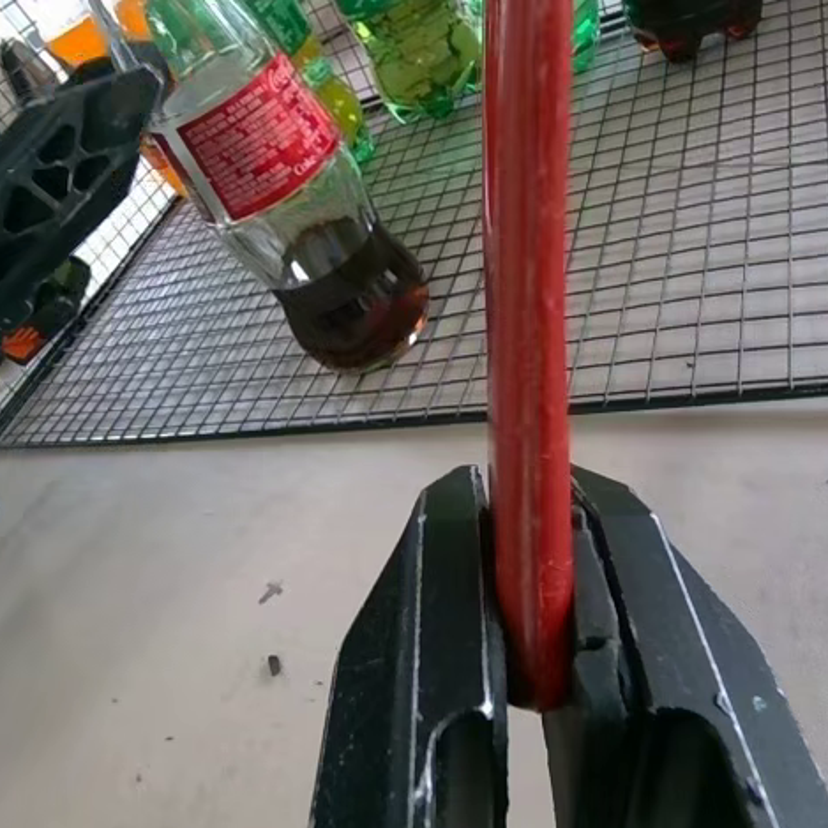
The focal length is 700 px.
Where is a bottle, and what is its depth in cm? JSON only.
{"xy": [256, 149], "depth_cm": 21.7}
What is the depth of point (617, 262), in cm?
25.2
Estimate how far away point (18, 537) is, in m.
0.317
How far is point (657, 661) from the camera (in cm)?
6.0
